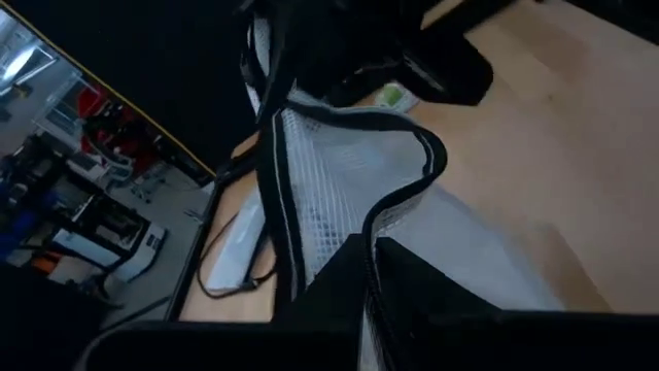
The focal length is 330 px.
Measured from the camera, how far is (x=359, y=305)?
0.203ft

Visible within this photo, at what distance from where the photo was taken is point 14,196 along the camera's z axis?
2727 mm

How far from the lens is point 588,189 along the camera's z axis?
282 millimetres

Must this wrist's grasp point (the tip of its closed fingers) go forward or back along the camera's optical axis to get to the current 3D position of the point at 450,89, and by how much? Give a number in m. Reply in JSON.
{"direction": "forward", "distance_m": 0.083}

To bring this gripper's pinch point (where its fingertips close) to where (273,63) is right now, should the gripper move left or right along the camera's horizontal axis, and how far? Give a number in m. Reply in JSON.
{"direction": "left", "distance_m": 0.042}

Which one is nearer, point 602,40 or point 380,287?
point 380,287

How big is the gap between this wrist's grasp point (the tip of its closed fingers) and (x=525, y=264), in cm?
23.0

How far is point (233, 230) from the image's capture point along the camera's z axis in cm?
60.6

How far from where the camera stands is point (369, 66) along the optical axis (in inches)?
7.26

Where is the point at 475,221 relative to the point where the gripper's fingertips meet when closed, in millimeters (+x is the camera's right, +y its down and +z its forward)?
(130, 13, 215)

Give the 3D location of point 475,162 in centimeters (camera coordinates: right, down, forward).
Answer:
(16.3, -3.0, 37.8)

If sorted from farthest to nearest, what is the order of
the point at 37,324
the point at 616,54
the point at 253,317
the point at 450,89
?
the point at 37,324, the point at 253,317, the point at 616,54, the point at 450,89

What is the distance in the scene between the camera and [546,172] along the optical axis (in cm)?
31.6

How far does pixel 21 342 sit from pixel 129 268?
930 millimetres

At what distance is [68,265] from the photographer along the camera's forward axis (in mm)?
3480

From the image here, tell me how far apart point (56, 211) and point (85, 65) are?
7.578 feet

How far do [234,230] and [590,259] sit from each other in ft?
1.684

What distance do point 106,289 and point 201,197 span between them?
54.56 inches

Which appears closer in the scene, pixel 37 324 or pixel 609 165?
pixel 609 165

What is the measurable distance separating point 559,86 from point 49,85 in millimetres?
5105

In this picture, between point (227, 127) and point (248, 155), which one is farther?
point (227, 127)

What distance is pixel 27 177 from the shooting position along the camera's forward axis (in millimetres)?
2691

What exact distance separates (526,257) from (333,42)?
0.777 feet

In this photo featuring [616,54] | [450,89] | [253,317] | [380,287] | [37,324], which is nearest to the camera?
[380,287]

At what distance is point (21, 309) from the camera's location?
269.8 cm

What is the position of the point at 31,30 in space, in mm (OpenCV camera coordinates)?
(-1157, -608, 1272)

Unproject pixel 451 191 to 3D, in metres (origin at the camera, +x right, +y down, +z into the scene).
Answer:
(0.134, 0.003, 0.373)
